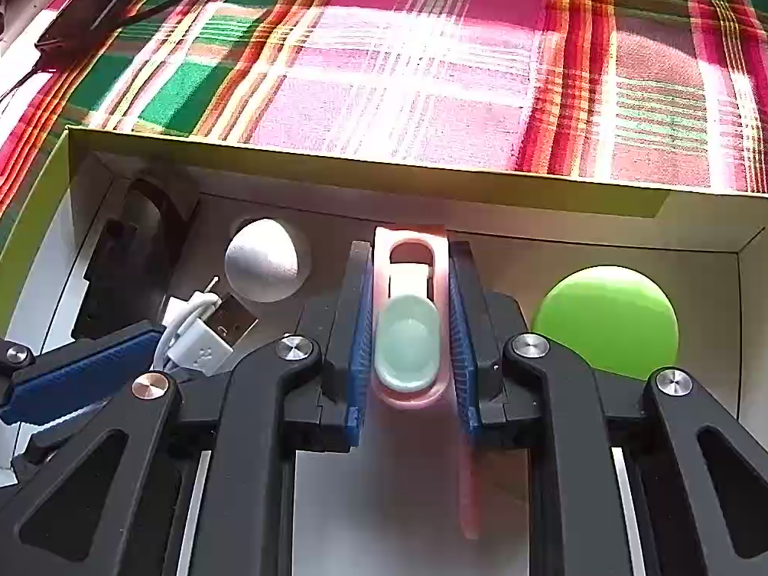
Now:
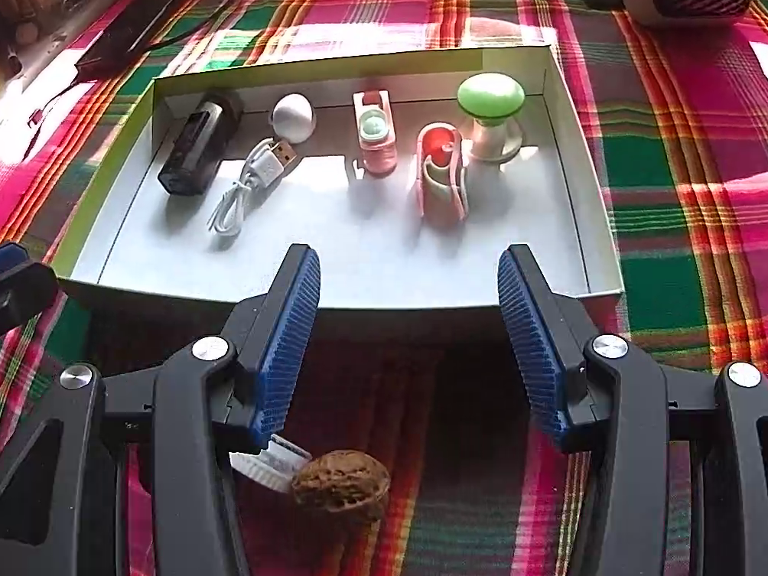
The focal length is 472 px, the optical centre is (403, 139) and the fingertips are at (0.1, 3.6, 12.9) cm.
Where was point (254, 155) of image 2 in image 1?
[179, 326]
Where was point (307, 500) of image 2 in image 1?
out of view
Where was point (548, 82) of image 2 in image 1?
[757, 246]
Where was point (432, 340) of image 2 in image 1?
out of view
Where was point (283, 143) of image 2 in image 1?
[237, 303]
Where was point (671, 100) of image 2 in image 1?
out of view
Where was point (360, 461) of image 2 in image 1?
out of view
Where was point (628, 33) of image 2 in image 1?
out of view
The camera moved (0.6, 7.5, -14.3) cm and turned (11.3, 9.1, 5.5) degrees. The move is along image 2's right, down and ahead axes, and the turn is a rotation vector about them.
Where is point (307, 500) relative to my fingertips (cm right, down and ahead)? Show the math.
Match in image 1: out of view, so can't triangulate
Estimated depth: about 11.3 cm
Right of the camera: about -3.0 cm
Down from the camera: about 11.3 cm
From the fingertips = (right, down, depth) - fingertips = (-3.0, 11.3, 11.3) - (0.1, 3.6, 12.9) = (-3.1, 7.7, -1.6) cm
Between the fingers? no
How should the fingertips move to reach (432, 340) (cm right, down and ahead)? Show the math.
Match in image 1: out of view, so can't triangulate
Estimated depth: about 16.8 cm
Right of the camera: about 1.1 cm
Down from the camera: about 7.7 cm
From the fingertips = (right, down, depth) - fingertips = (1.1, 7.7, 16.8) - (0.1, 3.6, 12.9) = (1.0, 4.1, 3.9) cm
Between the fingers? no
